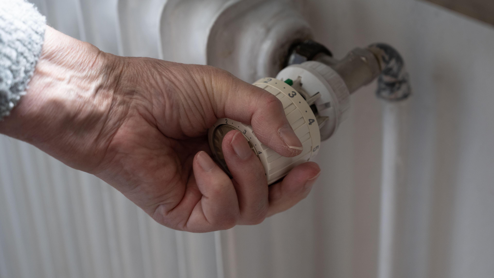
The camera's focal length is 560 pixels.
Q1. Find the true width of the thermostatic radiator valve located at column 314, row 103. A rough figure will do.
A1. 0.05 metres

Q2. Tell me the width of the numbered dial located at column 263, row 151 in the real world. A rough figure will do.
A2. 0.05 metres

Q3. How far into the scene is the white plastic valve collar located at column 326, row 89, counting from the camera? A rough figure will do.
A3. 0.33 metres

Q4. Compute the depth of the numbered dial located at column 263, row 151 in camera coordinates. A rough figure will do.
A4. 0.31 metres

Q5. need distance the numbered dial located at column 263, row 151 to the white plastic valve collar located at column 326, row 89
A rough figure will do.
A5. 0.06 metres

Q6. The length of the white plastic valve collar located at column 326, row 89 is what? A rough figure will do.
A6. 0.04 metres

